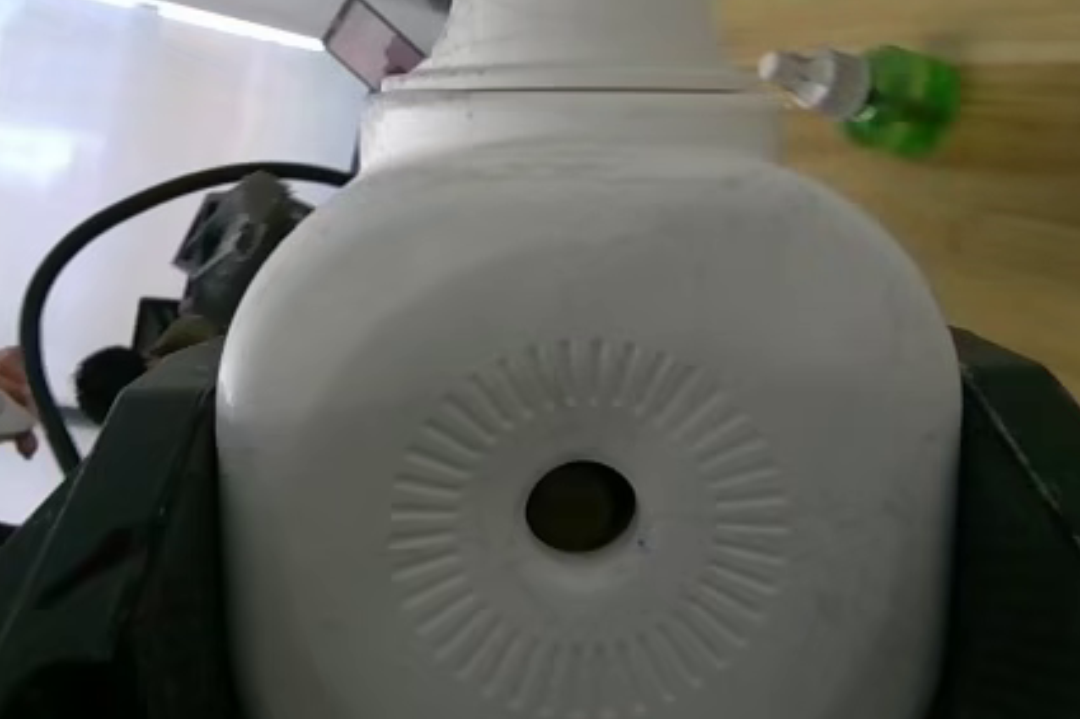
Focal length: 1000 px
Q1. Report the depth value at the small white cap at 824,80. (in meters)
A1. around 0.407 m

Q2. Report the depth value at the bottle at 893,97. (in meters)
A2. around 0.412 m

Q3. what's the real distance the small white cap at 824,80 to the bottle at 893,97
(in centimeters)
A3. around 3.2 cm

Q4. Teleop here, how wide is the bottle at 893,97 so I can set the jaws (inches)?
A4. around 1.5 in

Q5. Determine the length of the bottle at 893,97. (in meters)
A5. around 0.083 m

